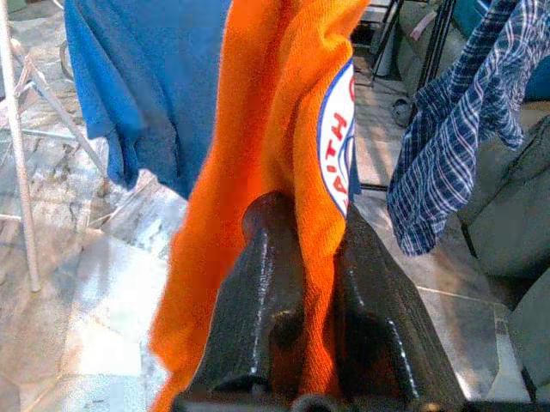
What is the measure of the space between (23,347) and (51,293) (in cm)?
12.7

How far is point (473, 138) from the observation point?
0.44 metres

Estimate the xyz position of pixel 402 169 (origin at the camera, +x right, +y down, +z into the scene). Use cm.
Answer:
(23.2, -5.7, 63.2)

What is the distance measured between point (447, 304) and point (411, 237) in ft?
1.36

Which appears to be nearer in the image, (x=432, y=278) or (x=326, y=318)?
(x=326, y=318)

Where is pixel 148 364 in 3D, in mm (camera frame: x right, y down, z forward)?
(-280, 362, 768)

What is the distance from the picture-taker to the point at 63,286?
34.24 inches

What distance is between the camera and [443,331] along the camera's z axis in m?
0.86

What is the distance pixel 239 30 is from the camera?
7.9cm

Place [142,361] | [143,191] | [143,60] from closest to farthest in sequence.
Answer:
[143,60] < [142,361] < [143,191]

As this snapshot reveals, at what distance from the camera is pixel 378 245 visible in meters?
0.07

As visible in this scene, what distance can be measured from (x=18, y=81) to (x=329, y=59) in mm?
860

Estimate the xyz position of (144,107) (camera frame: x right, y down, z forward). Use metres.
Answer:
(-0.151, -0.108, 0.404)

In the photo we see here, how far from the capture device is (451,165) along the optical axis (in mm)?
472

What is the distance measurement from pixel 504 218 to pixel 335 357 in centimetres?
95.3

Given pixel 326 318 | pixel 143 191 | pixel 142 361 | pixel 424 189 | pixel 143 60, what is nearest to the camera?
pixel 326 318

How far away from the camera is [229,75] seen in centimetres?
8.6

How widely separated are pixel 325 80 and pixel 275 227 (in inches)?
1.17

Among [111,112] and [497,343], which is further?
[497,343]

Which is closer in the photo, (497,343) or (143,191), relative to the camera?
(497,343)

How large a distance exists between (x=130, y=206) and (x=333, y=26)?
1080 millimetres

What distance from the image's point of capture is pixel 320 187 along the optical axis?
65 millimetres

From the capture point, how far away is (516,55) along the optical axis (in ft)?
1.35
